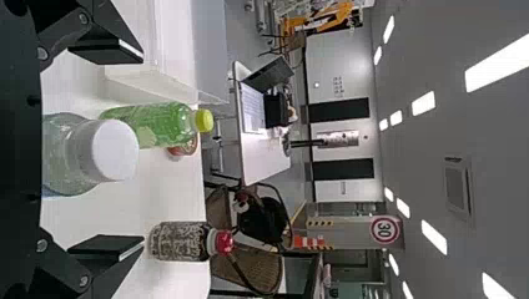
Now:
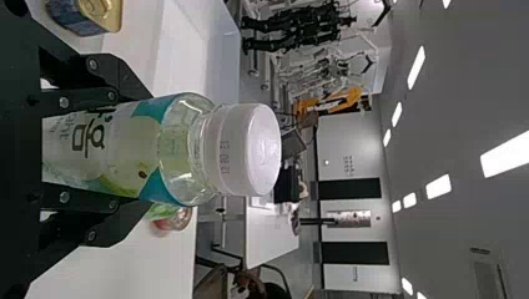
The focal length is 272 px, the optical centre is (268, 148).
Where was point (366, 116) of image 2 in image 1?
[356, 33]
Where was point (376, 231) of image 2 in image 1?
[363, 149]
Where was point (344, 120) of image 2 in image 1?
[334, 39]
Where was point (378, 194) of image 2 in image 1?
[367, 114]
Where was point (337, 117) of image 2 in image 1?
[326, 36]
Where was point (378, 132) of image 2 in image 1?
[369, 50]
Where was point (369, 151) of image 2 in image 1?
[359, 70]
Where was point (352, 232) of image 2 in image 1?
[341, 151]
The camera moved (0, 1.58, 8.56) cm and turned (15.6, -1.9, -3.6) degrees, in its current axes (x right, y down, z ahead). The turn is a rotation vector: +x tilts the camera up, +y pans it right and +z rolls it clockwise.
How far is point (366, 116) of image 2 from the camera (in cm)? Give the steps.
In image 1: (356, 33)
Lens distortion: small
With the camera's turn undone = (356, 33) rotated by (-15.6, 1.9, 3.6) degrees = (364, 118)
Parallax in x = 364 − 366 = -2 px, too small to triangulate
Depth by eye ≈ 726.6 cm
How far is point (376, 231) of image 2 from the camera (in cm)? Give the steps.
In image 1: (363, 149)
Lens distortion: small
With the camera's turn undone = (363, 149) rotated by (-15.6, 1.9, 3.6) degrees = (375, 232)
Parallax in x = 375 − 376 = -1 px, too small to triangulate
Depth by eye ≈ 684.3 cm
